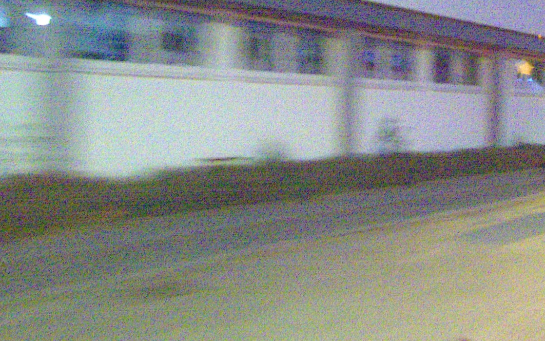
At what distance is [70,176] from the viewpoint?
7395 mm

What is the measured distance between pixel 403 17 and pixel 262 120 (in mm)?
3830

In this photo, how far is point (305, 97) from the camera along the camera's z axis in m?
10.3

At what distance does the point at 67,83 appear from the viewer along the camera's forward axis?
7852 mm

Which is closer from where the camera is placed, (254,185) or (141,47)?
(254,185)

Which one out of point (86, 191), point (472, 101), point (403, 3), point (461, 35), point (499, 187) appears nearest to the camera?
point (86, 191)

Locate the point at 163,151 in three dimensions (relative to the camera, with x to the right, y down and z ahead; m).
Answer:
(-1.81, -0.33, 8.88)

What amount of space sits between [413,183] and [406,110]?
3212 millimetres

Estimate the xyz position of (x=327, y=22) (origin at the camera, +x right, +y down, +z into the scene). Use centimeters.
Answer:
(117, -303, 1059)

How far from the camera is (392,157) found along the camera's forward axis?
10.1 meters

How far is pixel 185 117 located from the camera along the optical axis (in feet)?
29.6

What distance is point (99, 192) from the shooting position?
6.80m

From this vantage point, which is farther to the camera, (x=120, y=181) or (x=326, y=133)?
(x=326, y=133)

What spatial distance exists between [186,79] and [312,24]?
3.09 meters

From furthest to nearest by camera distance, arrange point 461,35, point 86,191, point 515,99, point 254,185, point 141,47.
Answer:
point 515,99 → point 461,35 → point 141,47 → point 254,185 → point 86,191

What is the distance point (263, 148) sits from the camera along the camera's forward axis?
9717 millimetres

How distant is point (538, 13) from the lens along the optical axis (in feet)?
43.6

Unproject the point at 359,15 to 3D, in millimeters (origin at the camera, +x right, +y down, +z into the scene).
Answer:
(1743, -2999, 9895)

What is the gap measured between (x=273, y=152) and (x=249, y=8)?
2820mm

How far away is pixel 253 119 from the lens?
9.76 metres

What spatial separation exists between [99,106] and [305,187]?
342cm

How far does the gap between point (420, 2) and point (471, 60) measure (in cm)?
436

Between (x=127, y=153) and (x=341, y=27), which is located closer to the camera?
(x=127, y=153)
